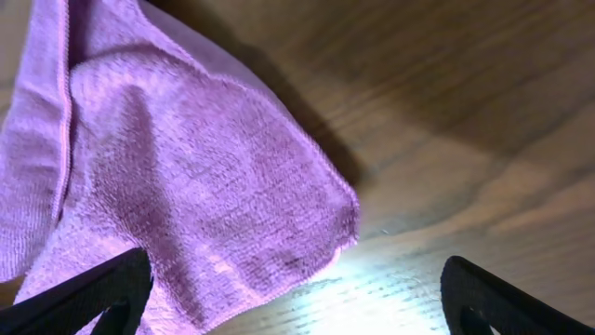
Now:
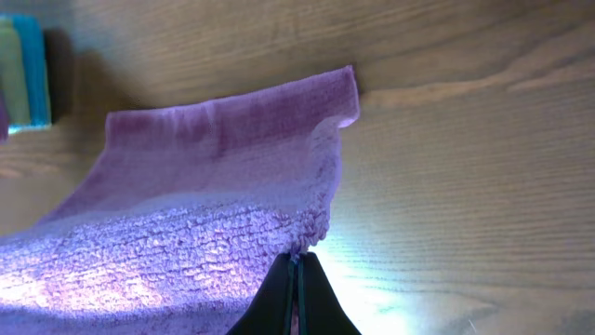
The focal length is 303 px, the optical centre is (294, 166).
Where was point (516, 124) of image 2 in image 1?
[520, 286]
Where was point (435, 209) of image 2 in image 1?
out of view
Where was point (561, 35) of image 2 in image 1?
[548, 136]
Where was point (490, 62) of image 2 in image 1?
[447, 196]
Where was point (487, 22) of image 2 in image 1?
[423, 135]
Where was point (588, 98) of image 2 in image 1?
out of view
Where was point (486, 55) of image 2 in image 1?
[437, 185]
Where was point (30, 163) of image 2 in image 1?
out of view
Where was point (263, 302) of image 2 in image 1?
on the gripper
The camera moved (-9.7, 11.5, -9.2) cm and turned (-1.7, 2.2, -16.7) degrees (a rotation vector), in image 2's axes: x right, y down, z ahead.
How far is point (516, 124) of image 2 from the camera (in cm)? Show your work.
In image 1: (520, 286)
Lens distortion: small
With the camera's turn undone = (520, 286) rotated by (1.7, -2.2, 16.7) degrees = (459, 329)
Parallax in y = 329 - 124 = 205 px
Pixels from centre = 329 - 166 = 163 px
Depth = (focal length * move down - pixels from centre * move ahead) / parallax = (303 * 11.5 - 163 * (-9.2)) / 205 = (3484.5 - (-1499.6)) / 205 = 4984.1 / 205 = 24.3 cm
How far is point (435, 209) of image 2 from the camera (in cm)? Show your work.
In image 1: out of view, so can't triangulate
Depth ≈ 26.4 cm
